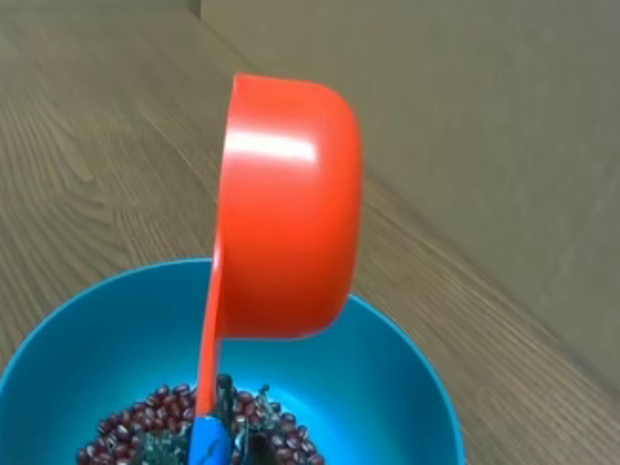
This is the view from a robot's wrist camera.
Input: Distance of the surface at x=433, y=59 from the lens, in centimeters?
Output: ~51.5 centimeters.
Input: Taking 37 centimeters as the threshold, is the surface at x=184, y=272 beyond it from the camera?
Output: No.
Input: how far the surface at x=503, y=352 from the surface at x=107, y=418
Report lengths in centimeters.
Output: ~27.1 centimeters.
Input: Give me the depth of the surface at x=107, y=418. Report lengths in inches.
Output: ~10.5 inches.
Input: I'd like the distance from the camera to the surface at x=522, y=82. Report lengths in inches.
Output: ~17.5 inches.
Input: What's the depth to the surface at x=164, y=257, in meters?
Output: ~0.443 meters.
